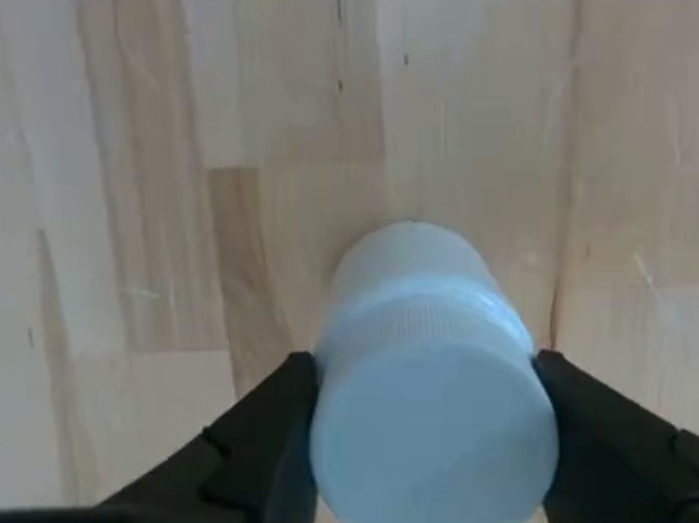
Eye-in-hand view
Measured from the camera, the spot at (509, 99) is 0.14 m away.
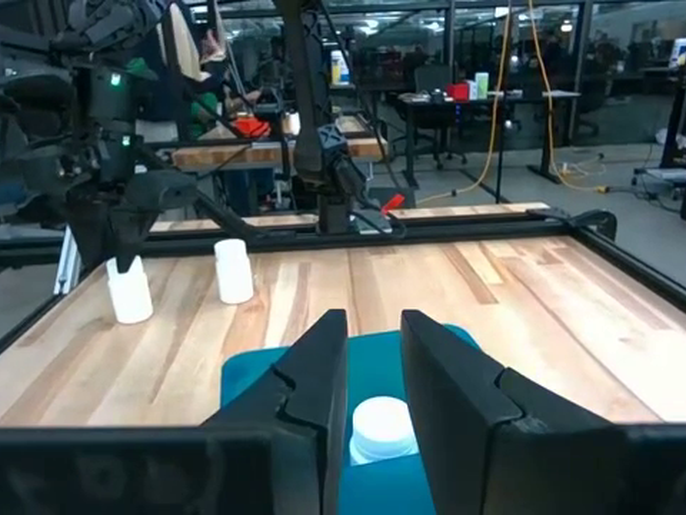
Measured from the camera, the spot at (566, 133) is 4.56 m away.
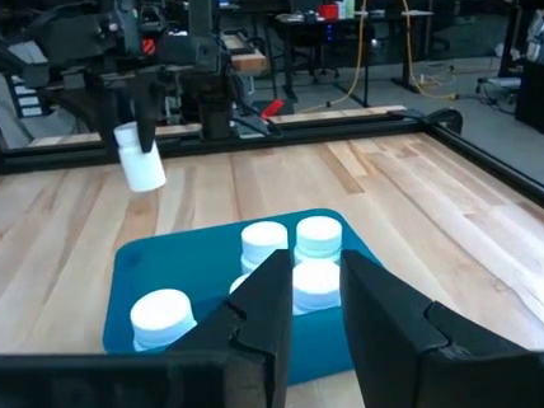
Measured from the camera, the spot at (528, 196) is 0.50 m away.
